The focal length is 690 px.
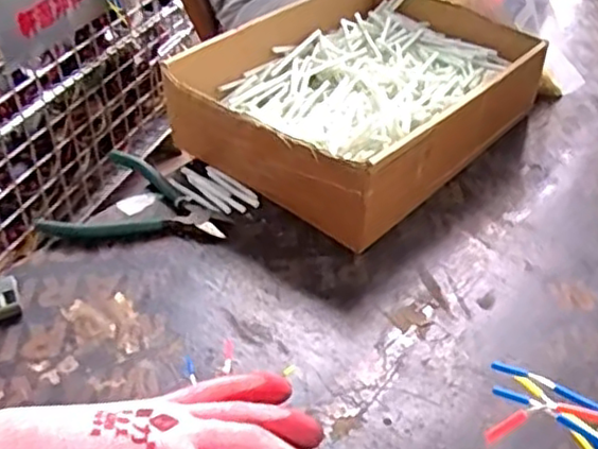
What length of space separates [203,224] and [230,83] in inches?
6.61

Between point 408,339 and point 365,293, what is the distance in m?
0.055

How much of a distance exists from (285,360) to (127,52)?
969 mm

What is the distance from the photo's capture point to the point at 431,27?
30.09 inches

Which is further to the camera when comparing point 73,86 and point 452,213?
point 73,86

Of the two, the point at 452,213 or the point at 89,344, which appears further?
the point at 452,213

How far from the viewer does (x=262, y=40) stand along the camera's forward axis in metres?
0.699

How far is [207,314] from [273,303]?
0.159 ft

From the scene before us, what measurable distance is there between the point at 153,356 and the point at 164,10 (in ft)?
3.328

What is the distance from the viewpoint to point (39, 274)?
0.559m

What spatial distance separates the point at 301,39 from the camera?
0.734 metres

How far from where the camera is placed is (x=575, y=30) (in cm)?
87.8

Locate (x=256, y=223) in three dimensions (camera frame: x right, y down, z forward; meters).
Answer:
(-0.035, -0.002, 0.597)

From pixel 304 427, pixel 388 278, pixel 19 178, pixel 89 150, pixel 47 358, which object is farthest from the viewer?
pixel 89 150

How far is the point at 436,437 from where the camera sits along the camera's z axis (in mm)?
447

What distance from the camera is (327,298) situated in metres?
0.539

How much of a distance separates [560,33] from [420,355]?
576 millimetres

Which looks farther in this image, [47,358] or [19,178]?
[19,178]

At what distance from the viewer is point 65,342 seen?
1.674 ft

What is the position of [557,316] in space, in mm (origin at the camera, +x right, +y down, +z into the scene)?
(197, 70, 516)

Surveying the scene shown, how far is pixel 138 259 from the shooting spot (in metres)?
0.573

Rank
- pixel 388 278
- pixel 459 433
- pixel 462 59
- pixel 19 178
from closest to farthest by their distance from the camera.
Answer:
pixel 459 433
pixel 388 278
pixel 462 59
pixel 19 178

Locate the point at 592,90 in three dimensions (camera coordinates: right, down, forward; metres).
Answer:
(0.340, -0.154, 0.761)
